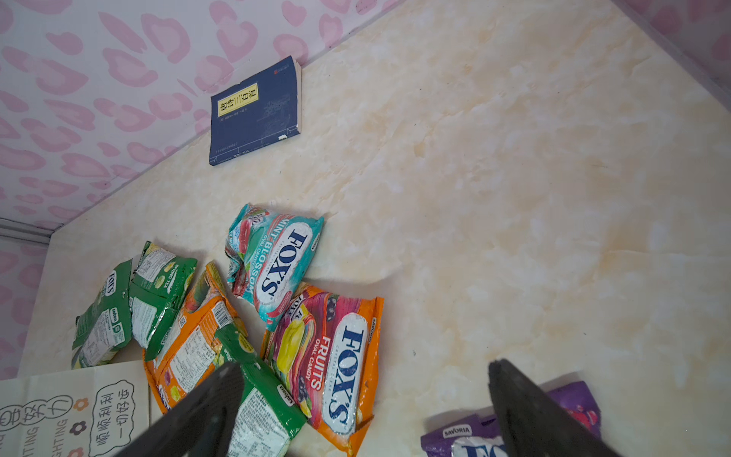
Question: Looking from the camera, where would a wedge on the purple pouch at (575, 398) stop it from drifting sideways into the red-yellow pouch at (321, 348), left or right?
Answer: left

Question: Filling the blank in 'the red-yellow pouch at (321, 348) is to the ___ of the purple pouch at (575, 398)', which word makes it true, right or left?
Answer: left

